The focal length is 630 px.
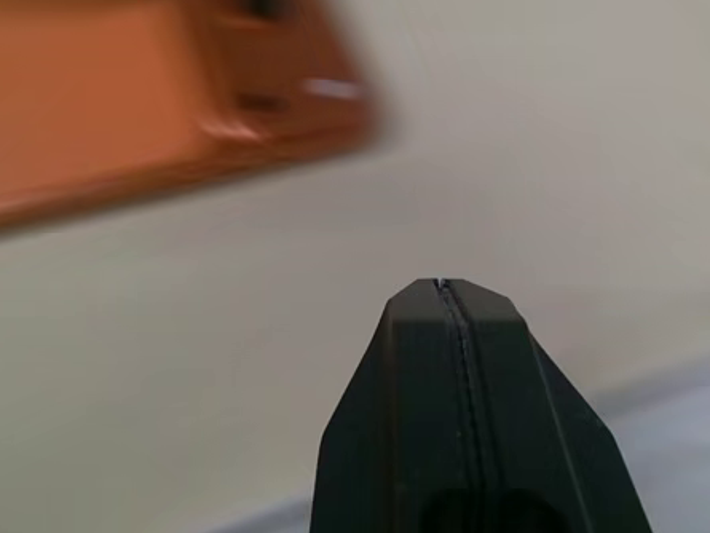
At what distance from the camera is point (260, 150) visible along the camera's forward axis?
0.609 feet

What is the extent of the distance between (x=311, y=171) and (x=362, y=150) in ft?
0.059

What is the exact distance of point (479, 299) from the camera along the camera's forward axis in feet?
0.266

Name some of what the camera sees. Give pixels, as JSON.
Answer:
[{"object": "phone", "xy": [91, 51]}]

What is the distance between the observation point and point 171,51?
19.8 cm

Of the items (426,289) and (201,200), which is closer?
(426,289)

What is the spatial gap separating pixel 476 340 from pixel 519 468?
1.7 centimetres

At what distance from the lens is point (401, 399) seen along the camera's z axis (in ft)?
0.211

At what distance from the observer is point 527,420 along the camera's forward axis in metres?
0.063

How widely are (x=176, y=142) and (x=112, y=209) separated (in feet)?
0.088

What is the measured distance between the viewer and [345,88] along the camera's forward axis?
0.659ft

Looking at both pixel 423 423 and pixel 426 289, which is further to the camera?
pixel 426 289

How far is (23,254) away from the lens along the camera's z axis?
16.6 centimetres

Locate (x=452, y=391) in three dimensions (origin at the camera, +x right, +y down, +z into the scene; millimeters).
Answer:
(10, 13, 65)

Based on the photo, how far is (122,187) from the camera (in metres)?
0.176

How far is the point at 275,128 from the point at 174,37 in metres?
0.047

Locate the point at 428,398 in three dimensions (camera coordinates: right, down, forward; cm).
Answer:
(0.8, 1.4, 6.5)
